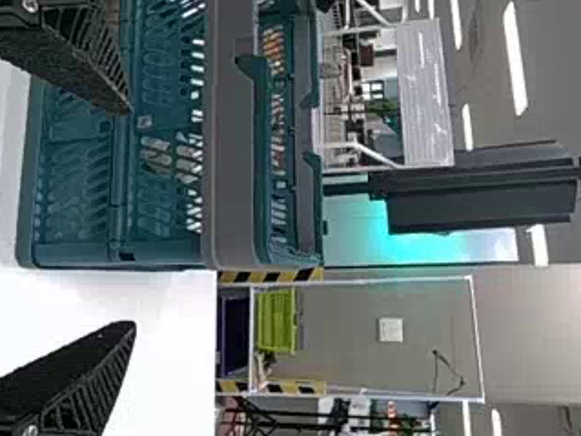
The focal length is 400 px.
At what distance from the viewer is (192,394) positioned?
70.5 cm

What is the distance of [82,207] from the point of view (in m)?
0.37

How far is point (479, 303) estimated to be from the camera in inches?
82.54

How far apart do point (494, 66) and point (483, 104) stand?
0.58 meters

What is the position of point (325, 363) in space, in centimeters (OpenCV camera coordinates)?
(19.6, 82.5, 223.8)

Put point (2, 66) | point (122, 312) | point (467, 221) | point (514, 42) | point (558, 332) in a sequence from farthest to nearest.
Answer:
point (514, 42), point (558, 332), point (467, 221), point (122, 312), point (2, 66)

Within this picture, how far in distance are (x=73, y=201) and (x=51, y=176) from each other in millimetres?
37

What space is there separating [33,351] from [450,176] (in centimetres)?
147.5

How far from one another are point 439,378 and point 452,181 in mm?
1157

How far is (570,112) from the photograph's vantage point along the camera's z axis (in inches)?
122.50

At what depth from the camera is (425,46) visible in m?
1.70

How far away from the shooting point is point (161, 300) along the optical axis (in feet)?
2.03

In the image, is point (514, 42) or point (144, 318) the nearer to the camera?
point (144, 318)

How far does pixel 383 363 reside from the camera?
216.7 centimetres

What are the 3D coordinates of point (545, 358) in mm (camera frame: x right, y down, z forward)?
(1291, 711, 1978)

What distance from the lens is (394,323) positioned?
2192 millimetres

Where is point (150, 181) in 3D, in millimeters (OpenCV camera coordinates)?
(-130, -34, 366)

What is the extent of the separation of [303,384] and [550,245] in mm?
2587

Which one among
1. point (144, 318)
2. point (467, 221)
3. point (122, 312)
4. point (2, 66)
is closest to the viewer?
point (2, 66)

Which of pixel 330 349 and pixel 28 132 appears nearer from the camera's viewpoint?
pixel 28 132

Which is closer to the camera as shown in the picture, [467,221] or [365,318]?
[467,221]

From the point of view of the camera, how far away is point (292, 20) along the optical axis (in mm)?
658

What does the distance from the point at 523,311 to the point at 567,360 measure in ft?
0.97
